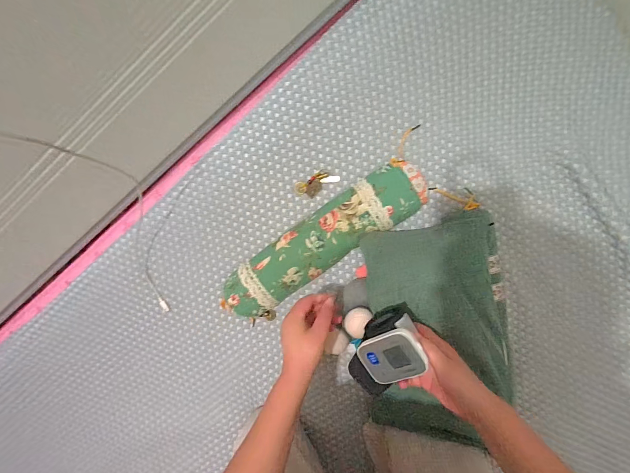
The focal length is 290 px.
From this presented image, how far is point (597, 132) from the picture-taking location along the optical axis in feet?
1.637

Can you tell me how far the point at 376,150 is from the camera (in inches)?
21.55

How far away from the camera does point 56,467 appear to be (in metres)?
0.731

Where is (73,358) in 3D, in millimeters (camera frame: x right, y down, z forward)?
(-531, 270, 661)

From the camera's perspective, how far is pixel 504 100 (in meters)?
0.517

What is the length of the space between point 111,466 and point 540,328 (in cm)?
100.4

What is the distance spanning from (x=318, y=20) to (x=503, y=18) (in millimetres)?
316

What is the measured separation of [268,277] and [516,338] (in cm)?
49.5

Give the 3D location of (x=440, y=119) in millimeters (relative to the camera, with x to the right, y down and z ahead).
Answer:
(227, -210, 528)

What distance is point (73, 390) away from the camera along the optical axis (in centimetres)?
68.3

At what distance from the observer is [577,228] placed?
51.6cm

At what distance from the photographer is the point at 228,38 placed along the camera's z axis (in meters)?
0.507

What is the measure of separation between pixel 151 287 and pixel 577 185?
0.825 meters

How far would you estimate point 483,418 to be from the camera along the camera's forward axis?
0.344 m

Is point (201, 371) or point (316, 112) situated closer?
point (316, 112)

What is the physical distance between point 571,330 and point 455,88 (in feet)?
1.652

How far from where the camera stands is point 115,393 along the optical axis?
0.672 metres

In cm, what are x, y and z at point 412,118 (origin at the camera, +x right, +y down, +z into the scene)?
(17.8, -21.3, 53.4)

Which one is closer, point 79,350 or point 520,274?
point 520,274

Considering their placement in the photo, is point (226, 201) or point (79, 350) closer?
point (226, 201)

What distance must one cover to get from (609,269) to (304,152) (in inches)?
23.37
